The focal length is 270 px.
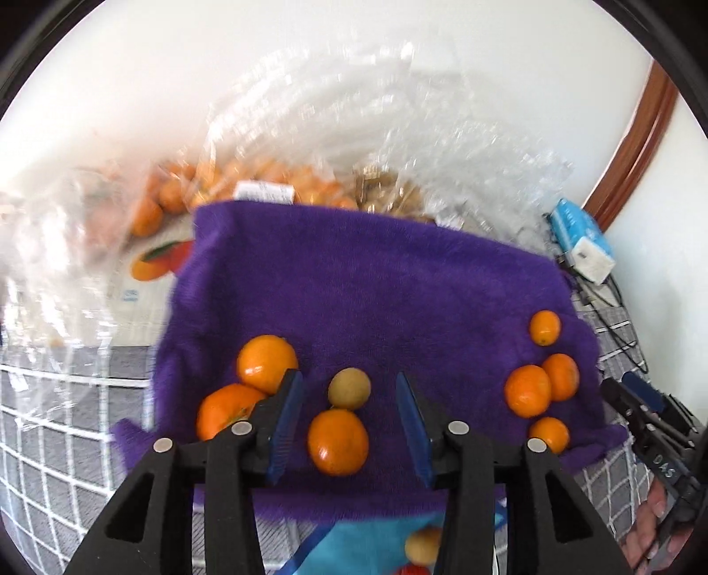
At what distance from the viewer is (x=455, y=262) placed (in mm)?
236

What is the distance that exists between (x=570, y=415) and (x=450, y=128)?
1.035 ft

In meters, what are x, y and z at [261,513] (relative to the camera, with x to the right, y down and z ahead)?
(-0.040, 0.094, 0.093)

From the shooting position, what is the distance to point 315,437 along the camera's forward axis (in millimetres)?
126

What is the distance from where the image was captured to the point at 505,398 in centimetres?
17.7

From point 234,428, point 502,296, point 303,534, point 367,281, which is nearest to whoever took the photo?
point 234,428

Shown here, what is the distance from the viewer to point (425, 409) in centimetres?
8.6

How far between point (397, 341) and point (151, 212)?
0.826 feet

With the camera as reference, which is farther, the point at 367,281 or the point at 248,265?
the point at 367,281

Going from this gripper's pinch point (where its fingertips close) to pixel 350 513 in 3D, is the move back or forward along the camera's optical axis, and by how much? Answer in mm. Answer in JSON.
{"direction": "back", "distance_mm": 31}

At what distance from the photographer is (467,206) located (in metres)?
0.243

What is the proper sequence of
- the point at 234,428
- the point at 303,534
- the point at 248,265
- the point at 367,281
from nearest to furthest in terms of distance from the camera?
the point at 234,428 → the point at 303,534 → the point at 248,265 → the point at 367,281

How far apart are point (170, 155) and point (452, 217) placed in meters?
0.315

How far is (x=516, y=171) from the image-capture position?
0.829ft

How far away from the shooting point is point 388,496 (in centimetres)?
12.6

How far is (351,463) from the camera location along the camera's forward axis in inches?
4.82

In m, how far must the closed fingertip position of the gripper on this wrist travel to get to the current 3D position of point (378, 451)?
0.057

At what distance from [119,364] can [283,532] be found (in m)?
0.152

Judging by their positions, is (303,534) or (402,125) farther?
(402,125)

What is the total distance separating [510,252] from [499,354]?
105mm

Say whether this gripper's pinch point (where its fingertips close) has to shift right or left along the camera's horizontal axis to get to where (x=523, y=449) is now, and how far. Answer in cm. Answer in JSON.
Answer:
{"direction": "right", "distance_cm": 5.5}

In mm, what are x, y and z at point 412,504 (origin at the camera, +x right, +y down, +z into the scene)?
(31, 98, 106)

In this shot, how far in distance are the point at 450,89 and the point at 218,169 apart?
262mm

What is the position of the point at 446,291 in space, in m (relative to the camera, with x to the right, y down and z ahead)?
(0.083, -0.013, 0.225)

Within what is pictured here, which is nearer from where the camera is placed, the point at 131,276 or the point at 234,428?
the point at 234,428

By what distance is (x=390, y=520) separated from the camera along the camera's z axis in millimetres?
125

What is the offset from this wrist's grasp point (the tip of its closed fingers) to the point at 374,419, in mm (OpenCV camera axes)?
(15, 34, 26)
